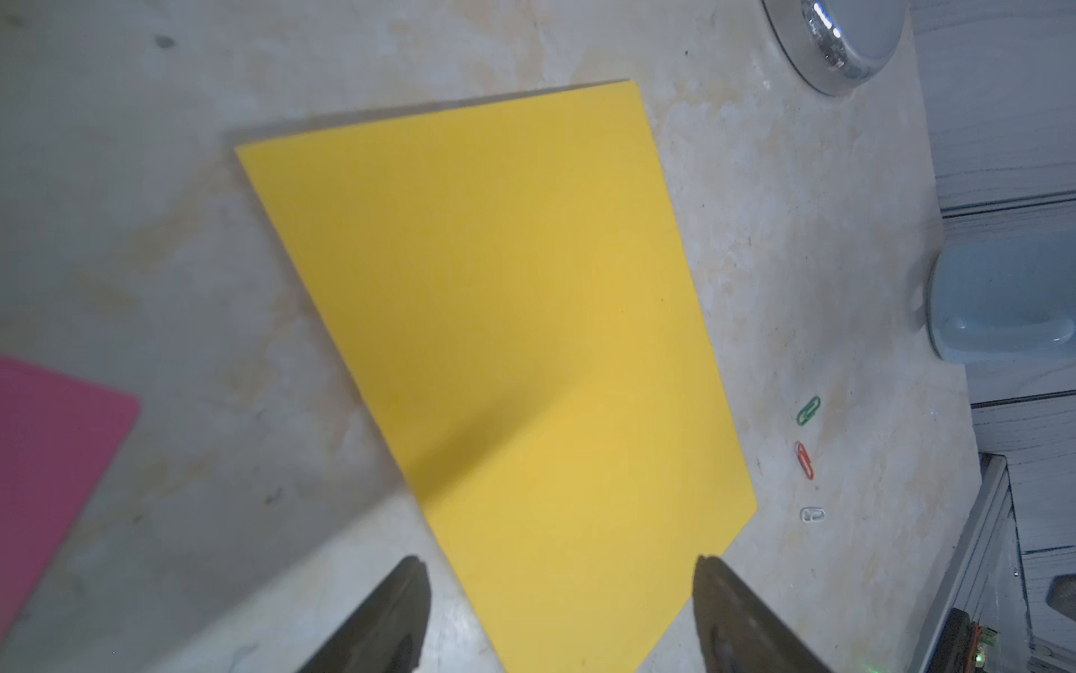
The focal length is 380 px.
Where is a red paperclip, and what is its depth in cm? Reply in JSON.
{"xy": [801, 450], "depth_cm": 22.6}
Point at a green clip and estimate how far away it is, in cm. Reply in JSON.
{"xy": [808, 410], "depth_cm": 23.2}
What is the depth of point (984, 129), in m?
0.345
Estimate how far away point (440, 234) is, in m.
0.118
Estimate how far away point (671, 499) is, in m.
0.171
